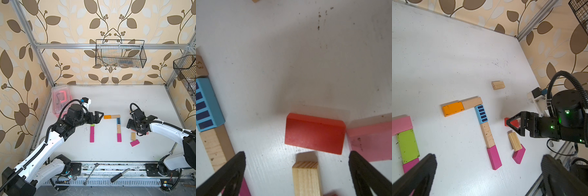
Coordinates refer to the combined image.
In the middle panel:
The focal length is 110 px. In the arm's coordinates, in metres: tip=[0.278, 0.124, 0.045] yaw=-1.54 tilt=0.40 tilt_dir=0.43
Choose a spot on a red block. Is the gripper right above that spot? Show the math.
Red block: pixel (315, 134)
Spot straight below the gripper: (299, 143)
Gap right in the image ≈ 0.016 m
Gap up in the image ≈ 0.012 m
Image right, in the arm's axes = (cos(yaw), sin(yaw)) = (cos(-1.54), sin(-1.54)) = (0.031, -1.000)
Image up, in the arm's axes = (-sin(yaw), cos(yaw)) = (1.000, 0.031)
Move = gap right × image right + gap up × image up = 0.016 × (0.031, -1.000) + 0.012 × (1.000, 0.031) = (0.012, -0.016) m
Target = tip + move = (0.278, 0.124) + (0.012, -0.016) = (0.290, 0.108) m
Length of the move = √(0.012² + (-0.016)²) = 0.02000 m
Lined up (within 0.02 m)? 0.02000 ≥ 0.02, so no
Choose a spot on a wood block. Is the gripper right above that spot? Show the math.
Wood block: pixel (305, 167)
Spot straight below the gripper: (299, 143)
Gap right in the image ≈ 0.006 m
Gap up in the image ≈ -0.031 m
Image right, in the arm's axes = (cos(yaw), sin(yaw)) = (cos(-1.54), sin(-1.54)) = (0.031, -1.000)
Image up, in the arm's axes = (-sin(yaw), cos(yaw)) = (1.000, 0.031)
Move = gap right × image right + gap up × image up = 0.006 × (0.031, -1.000) + (-0.031) × (1.000, 0.031) = (-0.031, -0.007) m
Target = tip + move = (0.278, 0.124) + (-0.031, -0.007) = (0.247, 0.117) m
Length of the move = √((-0.031)² + (-0.007)²) = 0.032 m
Lined up (within 0.02 m)? 0.032 ≥ 0.02, so no
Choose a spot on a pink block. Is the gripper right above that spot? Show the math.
Pink block: pixel (385, 141)
Spot straight below the gripper: (299, 143)
Gap right in the image ≈ 0.083 m
Gap up in the image ≈ 0.009 m
Image right, in the arm's axes = (cos(yaw), sin(yaw)) = (cos(-1.54), sin(-1.54)) = (0.031, -1.000)
Image up, in the arm's axes = (-sin(yaw), cos(yaw)) = (1.000, 0.031)
Move = gap right × image right + gap up × image up = 0.083 × (0.031, -1.000) + 0.009 × (1.000, 0.031) = (0.012, -0.083) m
Target = tip + move = (0.278, 0.124) + (0.012, -0.083) = (0.290, 0.041) m
Length of the move = √(0.012² + (-0.083)²) = 0.084 m
Lined up (within 0.02 m)? 0.084 ≥ 0.02, so no
